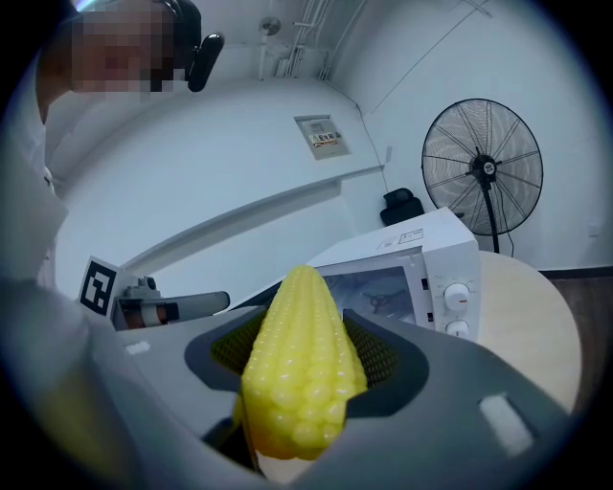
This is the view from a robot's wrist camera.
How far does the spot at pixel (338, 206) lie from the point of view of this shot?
Depth: 54.4 in.
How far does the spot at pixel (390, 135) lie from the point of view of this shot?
Depth: 47.9 in.
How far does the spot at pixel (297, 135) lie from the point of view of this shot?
Depth: 45.9 in.
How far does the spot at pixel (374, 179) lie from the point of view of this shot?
Depth: 54.9 in.
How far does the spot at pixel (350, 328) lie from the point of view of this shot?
Depth: 3.1 in.
